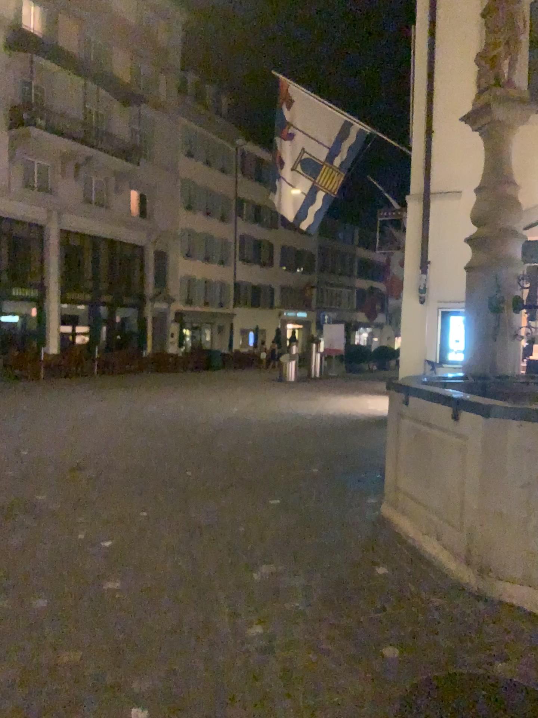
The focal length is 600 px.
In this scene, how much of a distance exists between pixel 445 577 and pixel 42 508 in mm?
3091

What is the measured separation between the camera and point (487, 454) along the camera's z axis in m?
3.50

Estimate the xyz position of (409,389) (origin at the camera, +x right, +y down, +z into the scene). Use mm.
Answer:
(1068, 292, 4551)

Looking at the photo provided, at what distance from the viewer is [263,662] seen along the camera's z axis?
2.89 metres

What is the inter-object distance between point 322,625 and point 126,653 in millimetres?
1012

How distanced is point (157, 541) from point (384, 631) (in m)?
1.83

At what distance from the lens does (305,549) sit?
163 inches

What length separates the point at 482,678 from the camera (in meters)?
2.70

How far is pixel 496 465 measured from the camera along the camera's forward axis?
3441 mm

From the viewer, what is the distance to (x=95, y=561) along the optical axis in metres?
3.99

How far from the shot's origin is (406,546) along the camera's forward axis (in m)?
4.18

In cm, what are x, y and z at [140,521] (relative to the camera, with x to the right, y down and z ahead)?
(-98, 131, 462)

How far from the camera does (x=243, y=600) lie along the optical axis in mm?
3475

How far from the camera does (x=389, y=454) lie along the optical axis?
15.8 ft

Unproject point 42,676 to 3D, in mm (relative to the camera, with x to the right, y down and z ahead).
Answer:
(-1011, 1453, 2695)
